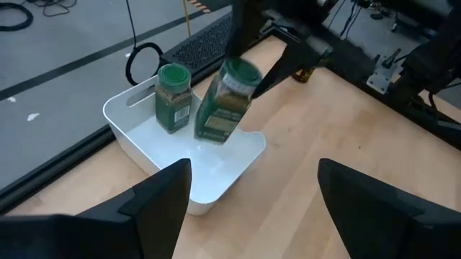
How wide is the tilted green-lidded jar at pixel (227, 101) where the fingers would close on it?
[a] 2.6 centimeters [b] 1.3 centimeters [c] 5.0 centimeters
[c]
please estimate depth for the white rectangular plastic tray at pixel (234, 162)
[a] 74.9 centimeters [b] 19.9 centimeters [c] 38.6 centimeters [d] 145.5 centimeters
[c]
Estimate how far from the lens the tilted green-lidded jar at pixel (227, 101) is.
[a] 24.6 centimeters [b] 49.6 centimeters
[a]
